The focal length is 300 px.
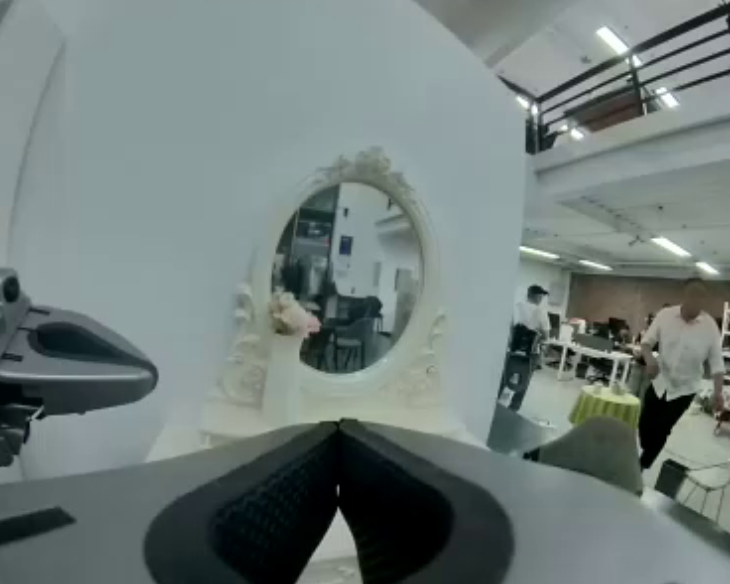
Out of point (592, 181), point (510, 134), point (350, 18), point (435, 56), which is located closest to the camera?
point (350, 18)

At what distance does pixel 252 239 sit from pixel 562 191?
10.337 ft

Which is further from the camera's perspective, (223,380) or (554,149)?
(554,149)

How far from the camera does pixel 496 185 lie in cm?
98.5

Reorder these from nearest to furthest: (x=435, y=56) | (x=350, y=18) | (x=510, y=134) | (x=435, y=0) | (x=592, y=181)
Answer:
(x=350, y=18)
(x=435, y=56)
(x=510, y=134)
(x=592, y=181)
(x=435, y=0)

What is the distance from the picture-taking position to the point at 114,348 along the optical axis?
0.574 feet

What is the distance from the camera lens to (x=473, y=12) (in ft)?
9.62

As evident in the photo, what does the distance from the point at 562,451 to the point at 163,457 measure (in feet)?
4.86

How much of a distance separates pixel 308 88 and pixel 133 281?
2.317 feet

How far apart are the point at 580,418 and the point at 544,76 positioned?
4650mm

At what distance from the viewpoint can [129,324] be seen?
666 millimetres

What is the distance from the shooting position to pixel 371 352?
0.92 meters

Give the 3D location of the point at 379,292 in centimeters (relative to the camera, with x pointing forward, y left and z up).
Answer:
(91.1, -4.6, -0.3)

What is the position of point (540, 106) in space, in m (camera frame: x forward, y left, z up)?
(2.963, -2.121, 2.151)

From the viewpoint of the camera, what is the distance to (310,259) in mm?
815

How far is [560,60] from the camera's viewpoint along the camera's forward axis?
343.5 cm

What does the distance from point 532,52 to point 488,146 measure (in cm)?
443.6

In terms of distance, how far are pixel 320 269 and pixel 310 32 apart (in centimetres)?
70.7

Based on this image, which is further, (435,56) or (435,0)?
(435,0)

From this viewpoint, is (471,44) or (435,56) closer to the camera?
(435,56)

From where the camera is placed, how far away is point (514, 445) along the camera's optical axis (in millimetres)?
2647

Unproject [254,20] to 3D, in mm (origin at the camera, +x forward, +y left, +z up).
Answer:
(638, 302, 774)

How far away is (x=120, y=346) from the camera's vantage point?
17.6 centimetres
